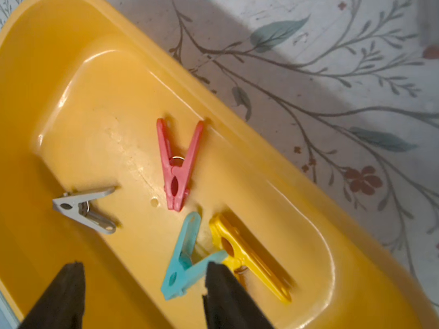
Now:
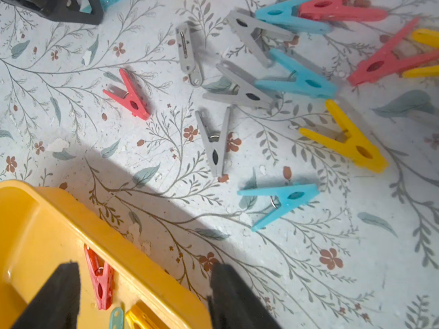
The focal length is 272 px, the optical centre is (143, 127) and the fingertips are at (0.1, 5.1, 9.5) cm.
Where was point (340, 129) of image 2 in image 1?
out of view
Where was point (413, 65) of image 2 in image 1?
out of view
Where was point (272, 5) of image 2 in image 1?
out of view
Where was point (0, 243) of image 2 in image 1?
[32, 94]
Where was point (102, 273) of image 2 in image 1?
[181, 163]
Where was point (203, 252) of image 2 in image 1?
[355, 165]
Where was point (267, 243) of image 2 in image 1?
out of view
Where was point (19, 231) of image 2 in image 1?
[62, 82]
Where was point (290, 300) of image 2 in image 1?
out of view
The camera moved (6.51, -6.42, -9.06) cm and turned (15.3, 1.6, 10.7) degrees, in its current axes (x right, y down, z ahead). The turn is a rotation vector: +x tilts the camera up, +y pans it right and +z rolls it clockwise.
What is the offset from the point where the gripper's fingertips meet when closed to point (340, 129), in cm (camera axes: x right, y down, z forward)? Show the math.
Same point in image 1: out of view, so can't triangulate
Depth by eye ≈ 20.7 cm
Right of the camera = (x − centre x) × depth ÷ focal length = (340 − 143) × 20.7 ÷ 272 = 15.0 cm
Down from the camera = (y − centre y) × depth ÷ focal length = (129 − 127) × 20.7 ÷ 272 = 0.2 cm
Offset = (right, down, depth) − fingertips = (15.0, 0.2, 20.7) − (0.1, 5.1, 9.5) = (14.9, -4.9, 11.2) cm
Is that point where the fingertips would close? no
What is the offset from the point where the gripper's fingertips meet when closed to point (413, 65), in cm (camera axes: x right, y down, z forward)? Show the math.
Same point in image 1: out of view, so can't triangulate
Depth by eye ≈ 18.8 cm
Right of the camera ≈ 18.8 cm
Down from the camera ≈ -4.0 cm
Offset = (right, down, depth) − fingertips = (18.8, -4.0, 18.8) − (0.1, 5.1, 9.5) = (18.7, -9.1, 9.3) cm
Is that point where the fingertips would close? no
